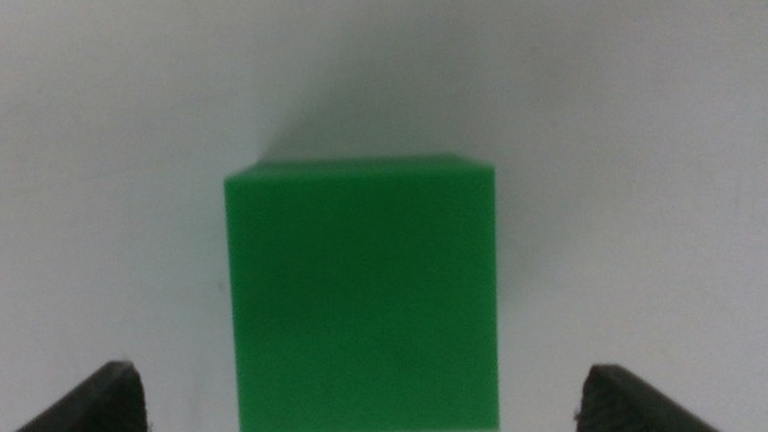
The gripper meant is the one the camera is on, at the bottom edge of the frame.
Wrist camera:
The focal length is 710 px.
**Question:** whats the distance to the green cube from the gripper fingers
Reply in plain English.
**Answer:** The green cube is located 2.4cm from the end effector's fingertips.

